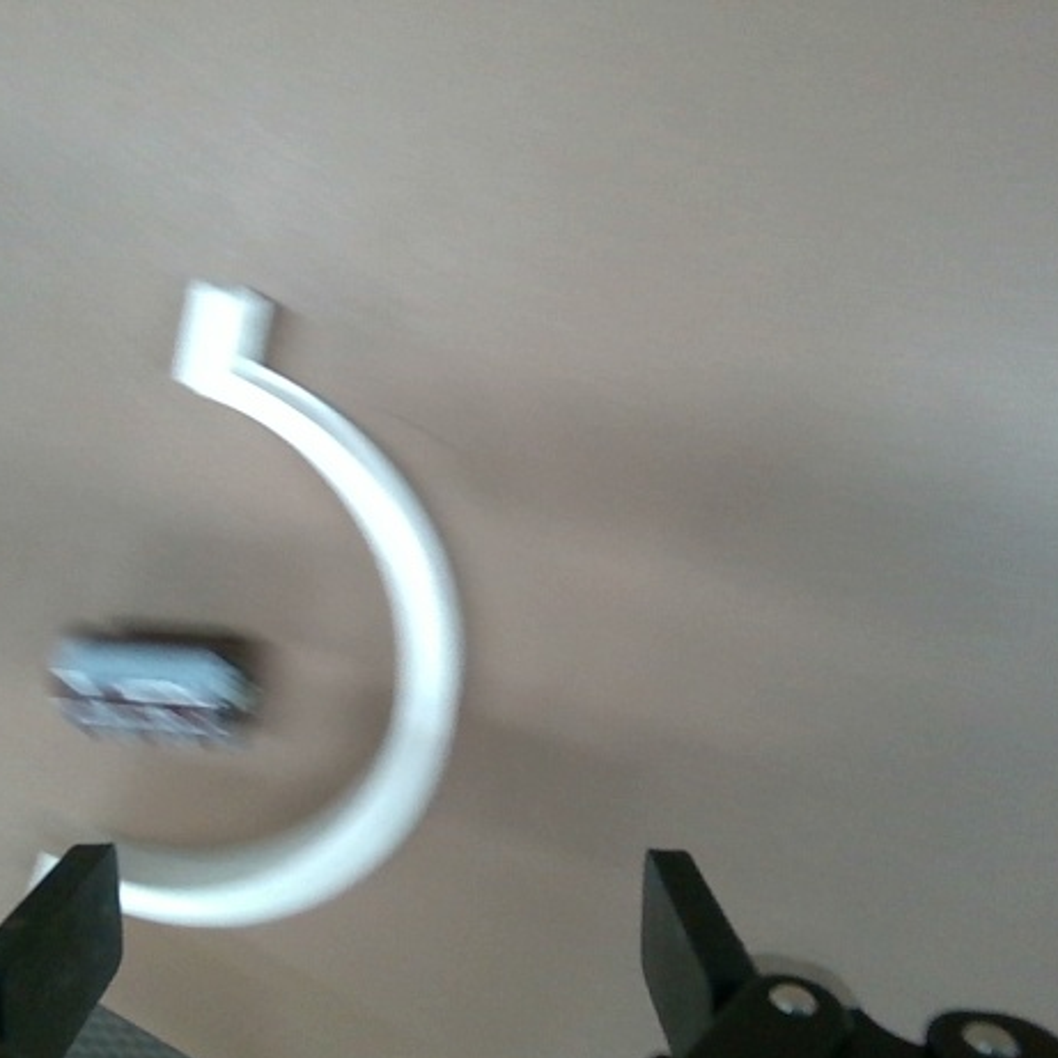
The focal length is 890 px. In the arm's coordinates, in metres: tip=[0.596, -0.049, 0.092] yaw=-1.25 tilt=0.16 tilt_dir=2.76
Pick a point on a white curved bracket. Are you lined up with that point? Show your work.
White curved bracket: pixel (237, 884)
Spot straight below the gripper: (426, 735)
Offset right in the picture ≈ -0.058 m
Offset up in the picture ≈ -0.053 m
Picture right, in the arm's axes = (cos(yaw), sin(yaw)) = (cos(-1.25), sin(-1.25)) = (0.315, -0.949)
Picture up, in the arm's axes = (-sin(yaw), cos(yaw)) = (0.949, 0.315)
Move = offset right × picture right + offset up × picture up = -0.058 × (0.315, -0.949) + (-0.053) × (0.949, 0.315) = (-0.069, 0.038) m
Goal = tip + move = (0.596, -0.049) + (-0.069, 0.038) = (0.527, -0.011) m
Length of the move = √((-0.069)² + 0.038²) = 0.079 m
Lined up (within 0.02 m)? 0.079 ≥ 0.02, so no
